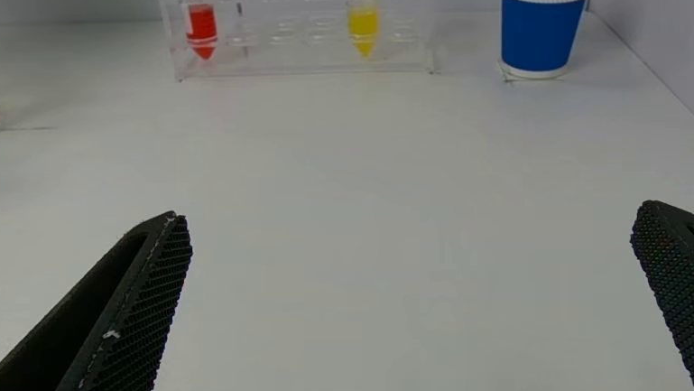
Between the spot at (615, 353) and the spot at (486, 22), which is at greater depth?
The spot at (486, 22)

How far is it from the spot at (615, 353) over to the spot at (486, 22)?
47.0 cm

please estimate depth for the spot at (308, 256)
33.5 cm

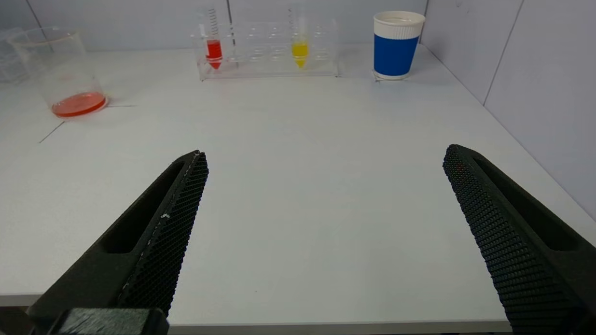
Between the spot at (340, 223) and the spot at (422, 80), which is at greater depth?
The spot at (422, 80)

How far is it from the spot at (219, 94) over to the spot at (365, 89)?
23.0 cm

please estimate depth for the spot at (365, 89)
49.6 cm

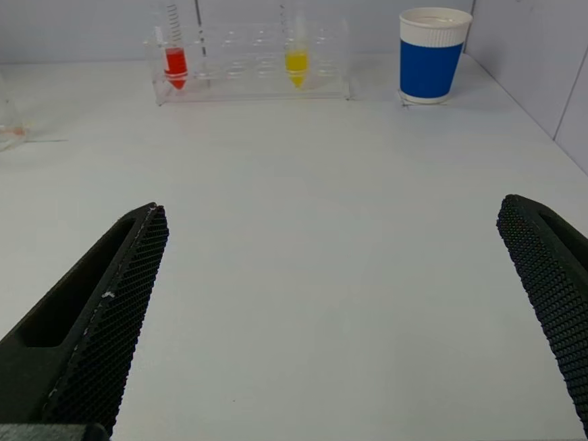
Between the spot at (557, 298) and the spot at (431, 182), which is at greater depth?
The spot at (431, 182)

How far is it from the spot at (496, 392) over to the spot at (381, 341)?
6.5 cm

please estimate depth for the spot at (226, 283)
29.7 cm

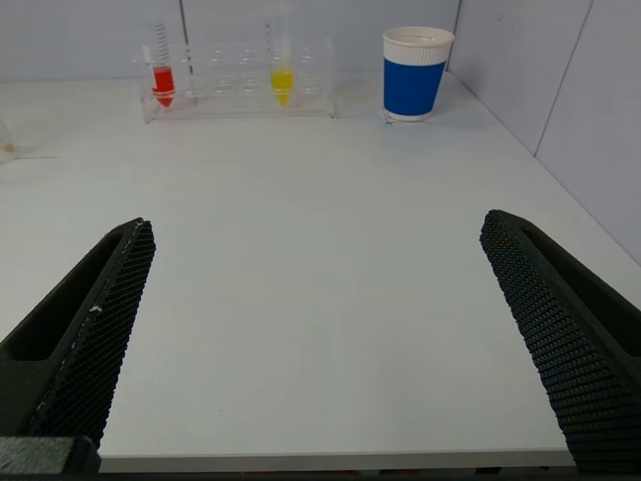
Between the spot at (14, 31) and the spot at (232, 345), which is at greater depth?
The spot at (14, 31)

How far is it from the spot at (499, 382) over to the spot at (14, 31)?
76.2 cm

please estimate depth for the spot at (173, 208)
37.9 cm

